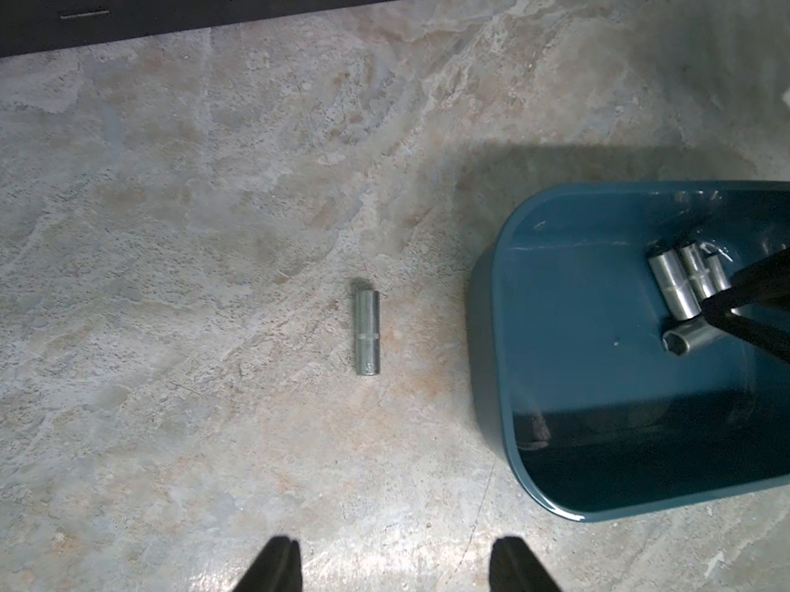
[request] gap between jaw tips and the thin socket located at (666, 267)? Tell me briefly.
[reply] The thin socket located at (666, 267) lies roughly 28.0 cm from the fingertips.
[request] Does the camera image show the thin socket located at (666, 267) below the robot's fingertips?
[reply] No.
